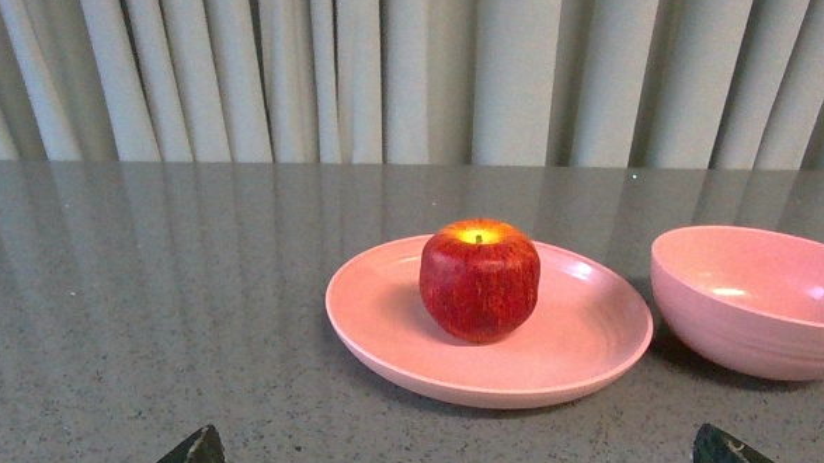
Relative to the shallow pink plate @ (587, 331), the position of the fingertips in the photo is lower.
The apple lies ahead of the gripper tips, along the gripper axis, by 19.5cm.
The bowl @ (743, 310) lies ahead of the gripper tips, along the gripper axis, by 16.3cm.
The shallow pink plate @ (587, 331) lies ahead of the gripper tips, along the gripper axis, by 22.1cm.
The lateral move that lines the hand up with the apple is 3.5cm right.
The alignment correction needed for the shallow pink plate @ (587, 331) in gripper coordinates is 11.0cm right and 11.5cm down.
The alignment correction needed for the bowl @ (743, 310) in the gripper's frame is 16.3cm right and 6.7cm down.
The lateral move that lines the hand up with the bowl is 16.3cm right.
